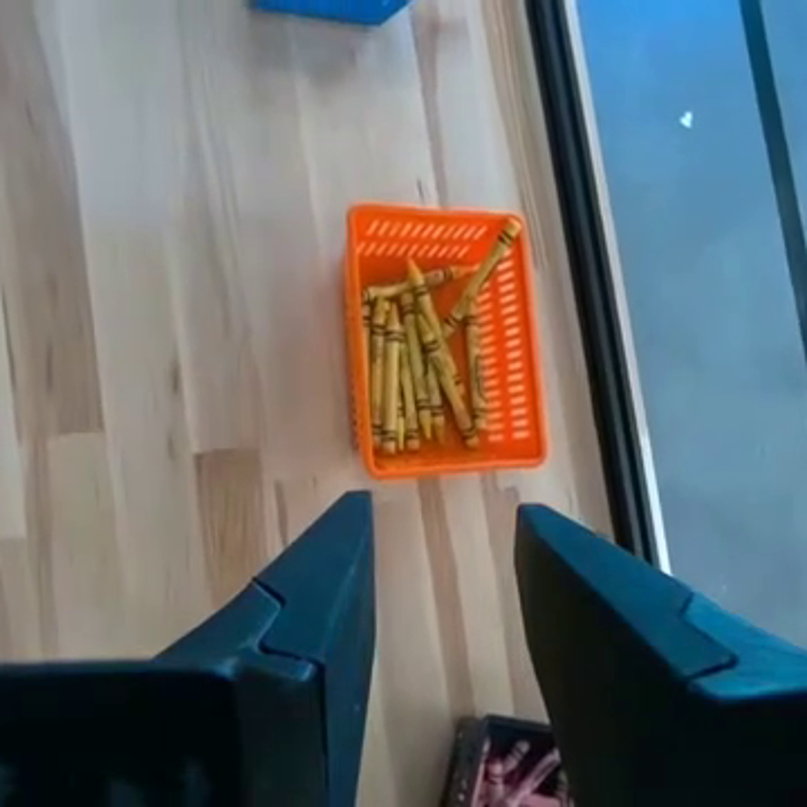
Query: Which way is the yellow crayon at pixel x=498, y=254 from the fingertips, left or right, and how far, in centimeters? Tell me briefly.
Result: Something like 5.4 cm right.
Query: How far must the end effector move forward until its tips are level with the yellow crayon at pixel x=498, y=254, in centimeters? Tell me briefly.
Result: 34.9 cm ahead.
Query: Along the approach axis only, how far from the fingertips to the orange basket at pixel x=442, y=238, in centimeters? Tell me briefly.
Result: 35.5 cm from the fingertips.
